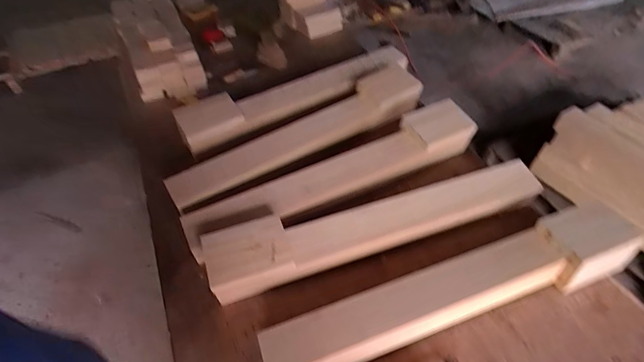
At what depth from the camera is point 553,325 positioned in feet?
2.285

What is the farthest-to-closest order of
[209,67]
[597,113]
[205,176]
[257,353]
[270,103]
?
[597,113] → [209,67] → [270,103] → [205,176] → [257,353]

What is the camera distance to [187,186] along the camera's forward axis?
86.2 centimetres

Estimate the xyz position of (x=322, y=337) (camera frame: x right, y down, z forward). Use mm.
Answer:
(1, 258, 609)

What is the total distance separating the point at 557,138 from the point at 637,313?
1180mm

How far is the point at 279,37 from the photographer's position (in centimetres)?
135.4

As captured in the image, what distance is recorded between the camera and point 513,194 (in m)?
0.831

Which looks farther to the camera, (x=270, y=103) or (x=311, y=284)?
(x=270, y=103)

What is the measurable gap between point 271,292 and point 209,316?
0.414 feet

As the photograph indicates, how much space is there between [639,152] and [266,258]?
163.5cm

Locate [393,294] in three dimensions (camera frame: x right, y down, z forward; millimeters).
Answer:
(127, 201, 652)

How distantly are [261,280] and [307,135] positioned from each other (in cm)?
42.2

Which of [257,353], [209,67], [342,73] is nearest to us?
[257,353]

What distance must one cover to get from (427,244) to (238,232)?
0.421 m

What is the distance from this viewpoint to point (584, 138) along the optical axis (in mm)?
1615

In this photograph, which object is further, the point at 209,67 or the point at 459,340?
the point at 209,67

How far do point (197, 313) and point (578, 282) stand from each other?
755mm

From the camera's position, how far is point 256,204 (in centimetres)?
80.2

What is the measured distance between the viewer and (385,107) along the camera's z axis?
103.1 centimetres

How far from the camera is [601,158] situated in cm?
159.9

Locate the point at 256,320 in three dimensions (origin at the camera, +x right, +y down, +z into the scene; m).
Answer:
(-0.126, 0.267, 0.705)

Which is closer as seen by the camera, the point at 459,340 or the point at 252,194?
the point at 459,340

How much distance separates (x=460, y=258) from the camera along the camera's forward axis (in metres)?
0.710
